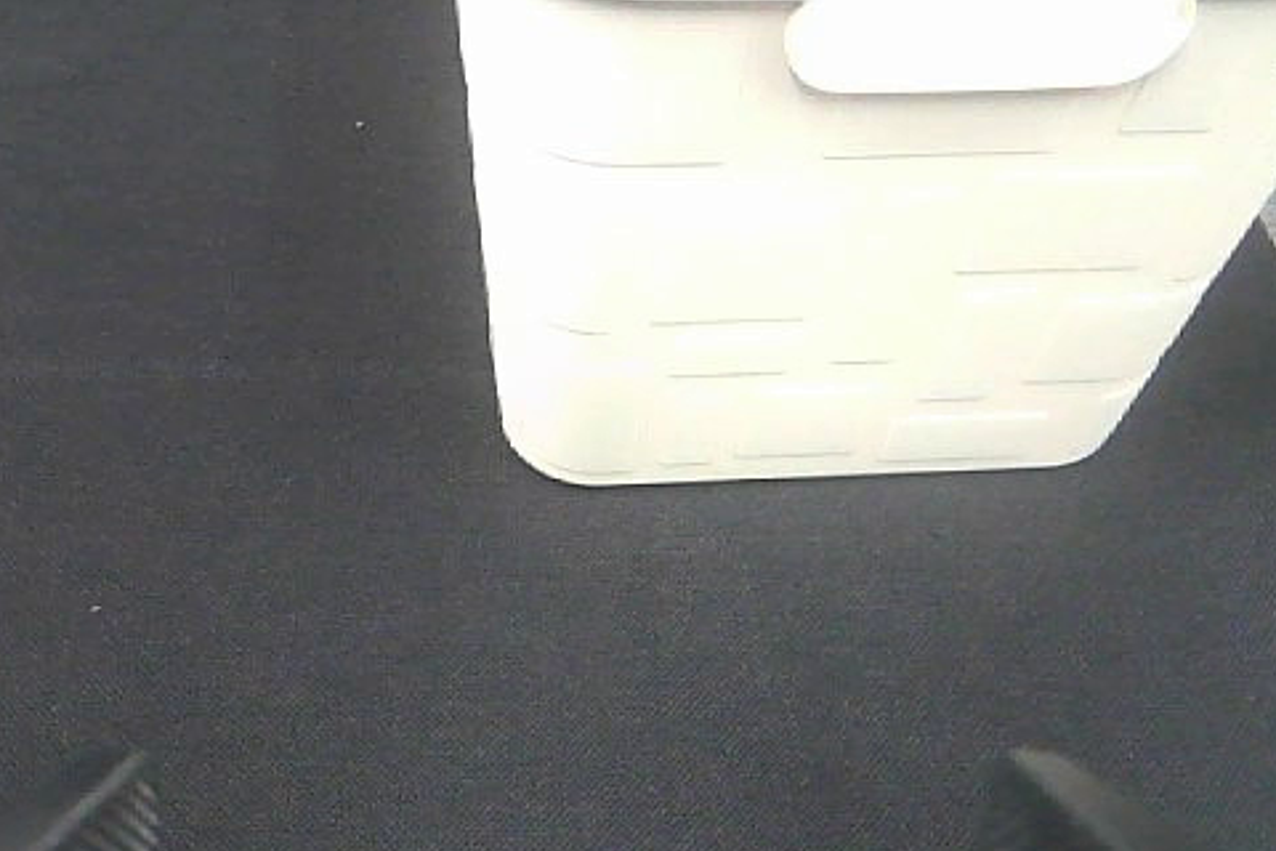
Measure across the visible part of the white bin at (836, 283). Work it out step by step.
Physical size ≈ 20.2 cm
Edges: (477, 198), (1266, 198)
Size in pixels = 1266 − 477 = 789 px
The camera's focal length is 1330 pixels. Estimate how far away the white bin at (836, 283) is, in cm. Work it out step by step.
Distance = focal length × physical size ÷ size in pixels = 1330 × 20.2 ÷ 789 = 34.1 cm
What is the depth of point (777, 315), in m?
0.364
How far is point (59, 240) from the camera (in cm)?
49.9
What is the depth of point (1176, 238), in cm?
35.1
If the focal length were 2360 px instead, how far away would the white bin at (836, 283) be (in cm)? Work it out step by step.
Distance = focal length × physical size ÷ size in pixels = 2360 × 20.2 ÷ 789 = 60.4 cm
